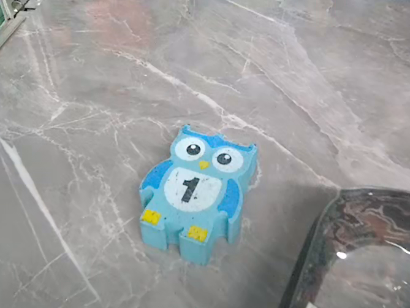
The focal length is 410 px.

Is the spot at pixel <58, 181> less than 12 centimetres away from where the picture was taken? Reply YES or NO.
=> NO
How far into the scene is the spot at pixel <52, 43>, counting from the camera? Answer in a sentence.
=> The range from the camera to the spot at pixel <52, 43> is 39.5 centimetres.
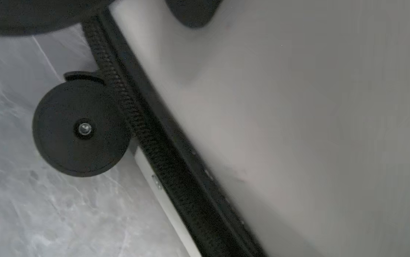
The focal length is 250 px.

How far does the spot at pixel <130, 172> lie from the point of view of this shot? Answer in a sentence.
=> The estimated depth of the spot at pixel <130, 172> from the camera is 19.5 centimetres.
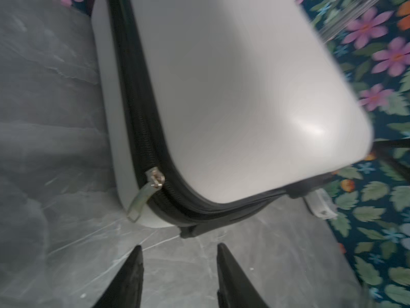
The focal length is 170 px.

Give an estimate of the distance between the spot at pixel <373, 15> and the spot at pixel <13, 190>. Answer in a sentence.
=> The spot at pixel <373, 15> and the spot at pixel <13, 190> sit about 91.0 centimetres from each other.
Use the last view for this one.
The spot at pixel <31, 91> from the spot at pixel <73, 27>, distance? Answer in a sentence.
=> distance from the spot at pixel <31, 91> to the spot at pixel <73, 27> is roughly 14.9 centimetres
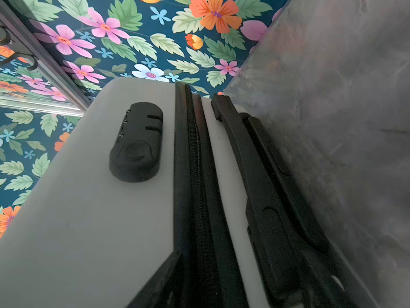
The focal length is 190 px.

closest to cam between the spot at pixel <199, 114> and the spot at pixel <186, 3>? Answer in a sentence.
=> The nearer to the camera, of the spot at pixel <199, 114> and the spot at pixel <186, 3>, is the spot at pixel <199, 114>.
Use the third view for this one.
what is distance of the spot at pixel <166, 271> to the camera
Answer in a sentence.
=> Measured from the camera, the spot at pixel <166, 271> is 20.1 centimetres away.
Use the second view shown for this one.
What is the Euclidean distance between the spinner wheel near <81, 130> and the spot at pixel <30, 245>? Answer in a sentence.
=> The direct distance between the spinner wheel near <81, 130> and the spot at pixel <30, 245> works out to 8.3 centimetres.
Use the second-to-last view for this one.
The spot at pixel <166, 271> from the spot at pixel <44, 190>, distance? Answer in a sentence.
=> The vector from the spot at pixel <166, 271> to the spot at pixel <44, 190> has a length of 15.7 centimetres.
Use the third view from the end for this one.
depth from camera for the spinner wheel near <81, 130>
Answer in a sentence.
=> The distance between the lens and the spinner wheel near <81, 130> is 16.1 centimetres.
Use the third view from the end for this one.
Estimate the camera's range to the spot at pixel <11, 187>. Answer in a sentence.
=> The depth of the spot at pixel <11, 187> is 16.5 centimetres.
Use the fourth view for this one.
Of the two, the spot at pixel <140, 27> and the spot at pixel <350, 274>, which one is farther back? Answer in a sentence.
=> Of the spot at pixel <140, 27> and the spot at pixel <350, 274>, the camera is farther from the spot at pixel <140, 27>.
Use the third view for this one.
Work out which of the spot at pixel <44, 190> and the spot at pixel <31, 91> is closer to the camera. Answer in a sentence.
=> Comparing the spot at pixel <44, 190> with the spot at pixel <31, 91>, the nearer to the camera is the spot at pixel <44, 190>.
